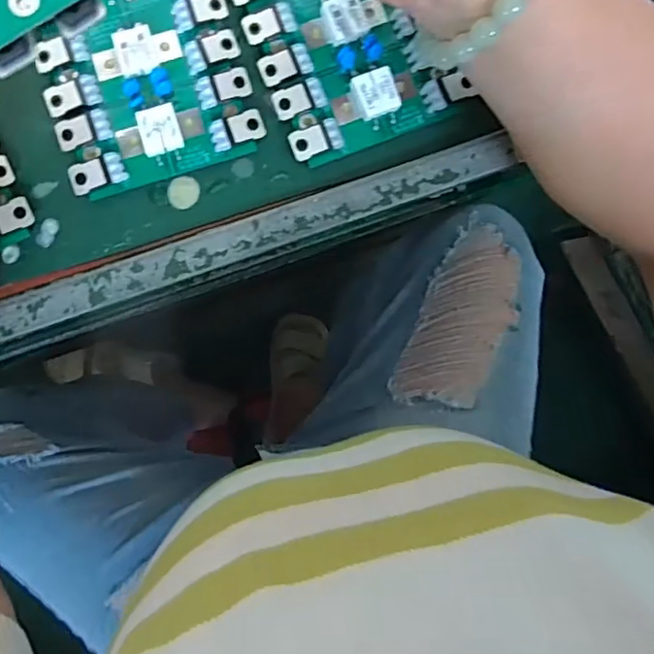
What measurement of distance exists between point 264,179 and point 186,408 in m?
0.58

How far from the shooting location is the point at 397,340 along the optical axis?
0.63m

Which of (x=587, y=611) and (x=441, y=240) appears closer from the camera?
(x=587, y=611)

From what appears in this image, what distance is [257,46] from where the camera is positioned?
29.5cm

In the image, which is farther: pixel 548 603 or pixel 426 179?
pixel 426 179

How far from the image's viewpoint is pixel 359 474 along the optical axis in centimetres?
31.1

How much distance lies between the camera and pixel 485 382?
604 mm

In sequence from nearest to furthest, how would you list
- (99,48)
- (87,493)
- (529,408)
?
(99,48) → (87,493) → (529,408)

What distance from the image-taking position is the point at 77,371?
3.235 feet

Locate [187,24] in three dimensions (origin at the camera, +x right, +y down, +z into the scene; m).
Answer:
(-0.074, -0.161, 0.286)

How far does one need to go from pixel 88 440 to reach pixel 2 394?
110 millimetres

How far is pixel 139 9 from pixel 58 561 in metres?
0.52

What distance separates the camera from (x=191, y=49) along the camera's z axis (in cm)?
28.7

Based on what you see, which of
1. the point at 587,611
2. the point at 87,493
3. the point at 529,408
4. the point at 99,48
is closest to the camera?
the point at 587,611

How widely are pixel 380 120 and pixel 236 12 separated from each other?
0.10 metres

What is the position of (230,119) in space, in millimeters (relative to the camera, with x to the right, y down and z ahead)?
(-52, -110, 291)

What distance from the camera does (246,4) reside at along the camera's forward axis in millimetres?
293

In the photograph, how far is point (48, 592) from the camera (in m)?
0.57

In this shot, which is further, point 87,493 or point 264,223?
point 87,493

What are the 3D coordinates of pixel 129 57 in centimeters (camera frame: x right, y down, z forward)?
(-10.3, -14.1, 27.8)

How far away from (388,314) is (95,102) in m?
0.41

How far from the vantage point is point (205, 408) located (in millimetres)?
959

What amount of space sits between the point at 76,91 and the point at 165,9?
0.221 feet
